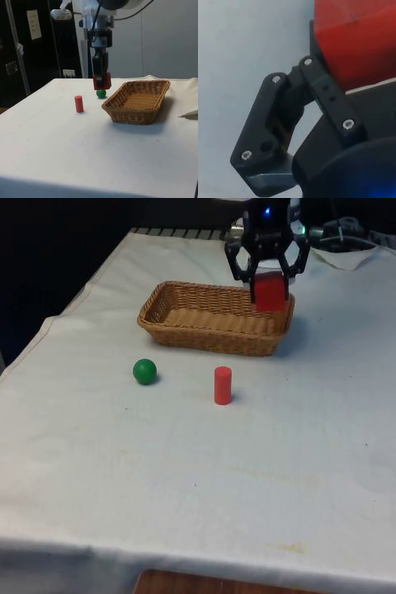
- dist pixel <211, 130> to pixel <213, 94> (centimeters): 6.3
- distant one of pixel <249, 56>, pixel <225, 153>: pixel <225, 153>
- dist pixel <265, 64> to pixel <249, 56> (centimeters): 1.8
- depth of pixel <211, 130> (centimeters): 54.1
- pixel <242, 4> to pixel <301, 8> straight line (centimeters): 5.7
- which farther pixel <301, 8> vs pixel <213, 94>: pixel <213, 94>
- pixel <242, 4> distance to camera (centimeters): 40.9
- depth to pixel <265, 64> (centimeters): 45.6
